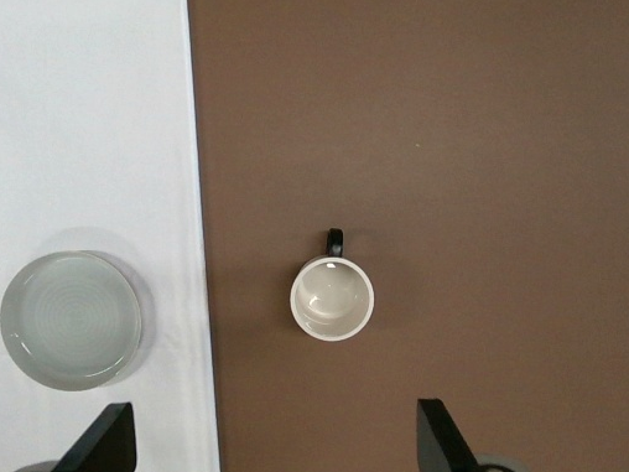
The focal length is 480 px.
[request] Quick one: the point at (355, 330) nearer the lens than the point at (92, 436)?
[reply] No
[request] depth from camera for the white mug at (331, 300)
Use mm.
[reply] 628 millimetres
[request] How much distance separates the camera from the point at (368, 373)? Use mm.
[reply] 637 millimetres
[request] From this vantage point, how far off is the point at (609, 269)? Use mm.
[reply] 627 millimetres
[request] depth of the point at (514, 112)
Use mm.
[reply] 616 millimetres
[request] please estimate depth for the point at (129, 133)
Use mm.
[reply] 617 millimetres
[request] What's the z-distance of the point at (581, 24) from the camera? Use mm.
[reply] 609 millimetres
